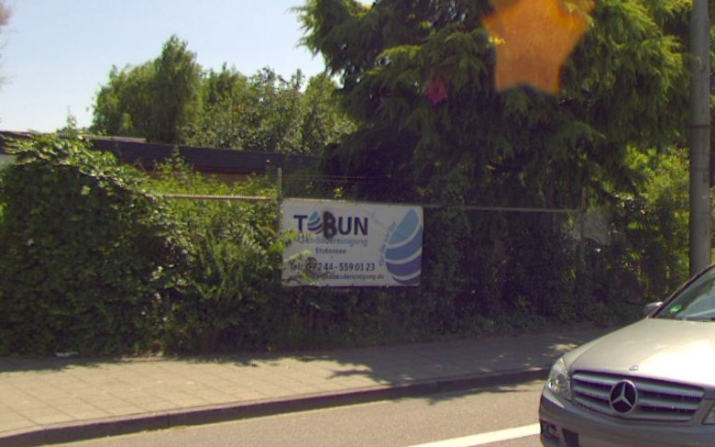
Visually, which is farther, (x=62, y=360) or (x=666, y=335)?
(x=62, y=360)

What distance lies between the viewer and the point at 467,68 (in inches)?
488

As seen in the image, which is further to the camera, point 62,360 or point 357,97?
point 357,97

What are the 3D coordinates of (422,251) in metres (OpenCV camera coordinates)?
(0.84, 0.35, 11.79)

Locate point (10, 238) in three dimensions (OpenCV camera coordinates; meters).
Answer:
(-3.89, 0.16, 10.39)

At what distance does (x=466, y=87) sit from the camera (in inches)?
500

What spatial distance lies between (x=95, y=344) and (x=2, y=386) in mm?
1787

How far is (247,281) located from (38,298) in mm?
2295

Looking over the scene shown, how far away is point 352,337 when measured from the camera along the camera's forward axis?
36.3ft

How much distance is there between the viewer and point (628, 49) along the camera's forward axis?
13.9m

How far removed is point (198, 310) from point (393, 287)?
283 cm

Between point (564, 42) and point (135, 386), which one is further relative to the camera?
point (564, 42)

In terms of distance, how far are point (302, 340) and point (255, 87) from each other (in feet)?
112

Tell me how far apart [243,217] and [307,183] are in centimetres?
220

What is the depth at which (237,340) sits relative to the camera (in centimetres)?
1048

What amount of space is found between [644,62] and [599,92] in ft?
2.74

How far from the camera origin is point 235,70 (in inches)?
1948

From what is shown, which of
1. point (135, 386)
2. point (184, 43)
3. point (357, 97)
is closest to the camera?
point (135, 386)

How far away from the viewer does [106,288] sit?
10.3 m

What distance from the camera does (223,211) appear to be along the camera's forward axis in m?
11.0

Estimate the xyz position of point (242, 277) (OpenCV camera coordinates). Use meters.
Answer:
(-1.32, 0.61, 10.59)

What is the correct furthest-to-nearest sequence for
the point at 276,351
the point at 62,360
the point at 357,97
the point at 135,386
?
the point at 357,97 > the point at 276,351 > the point at 62,360 > the point at 135,386

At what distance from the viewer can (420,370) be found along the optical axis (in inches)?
385
